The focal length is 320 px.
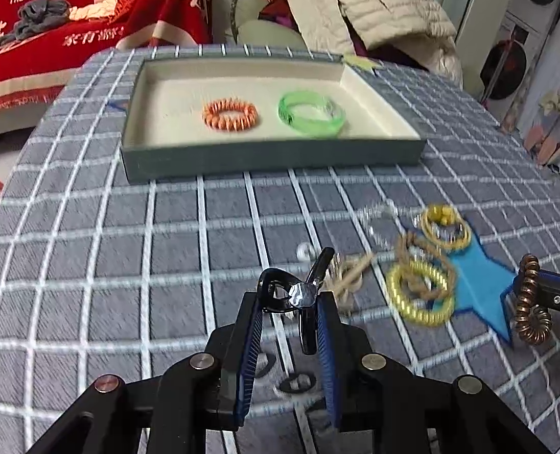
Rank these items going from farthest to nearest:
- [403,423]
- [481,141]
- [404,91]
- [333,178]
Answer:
[404,91] > [481,141] > [333,178] > [403,423]

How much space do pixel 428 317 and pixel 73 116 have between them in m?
0.396

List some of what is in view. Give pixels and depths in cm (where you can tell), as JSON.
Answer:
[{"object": "orange spiral tie", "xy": [230, 114]}, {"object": "grey tray", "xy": [270, 155], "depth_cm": 25.5}, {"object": "green bangle", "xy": [311, 112]}]

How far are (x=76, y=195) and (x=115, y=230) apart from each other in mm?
59

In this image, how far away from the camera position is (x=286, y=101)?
1.107 feet

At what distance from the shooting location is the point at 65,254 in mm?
183

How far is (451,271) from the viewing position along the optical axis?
20.8 centimetres

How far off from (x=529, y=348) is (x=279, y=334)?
20.5 centimetres

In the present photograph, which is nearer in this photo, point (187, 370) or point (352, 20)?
point (187, 370)

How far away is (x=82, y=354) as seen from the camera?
0.475 ft

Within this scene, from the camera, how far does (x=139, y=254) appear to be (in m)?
0.196

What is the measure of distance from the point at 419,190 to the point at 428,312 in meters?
0.142

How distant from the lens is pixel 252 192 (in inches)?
9.88

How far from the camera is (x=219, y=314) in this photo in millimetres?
179

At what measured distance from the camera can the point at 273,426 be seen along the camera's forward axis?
14.0 cm

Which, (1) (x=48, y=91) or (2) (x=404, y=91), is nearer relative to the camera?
(2) (x=404, y=91)

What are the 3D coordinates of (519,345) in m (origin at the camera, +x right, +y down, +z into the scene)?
(0.189, 0.096, 0.184)

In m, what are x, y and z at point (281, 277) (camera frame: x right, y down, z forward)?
(0.001, 0.020, 0.126)
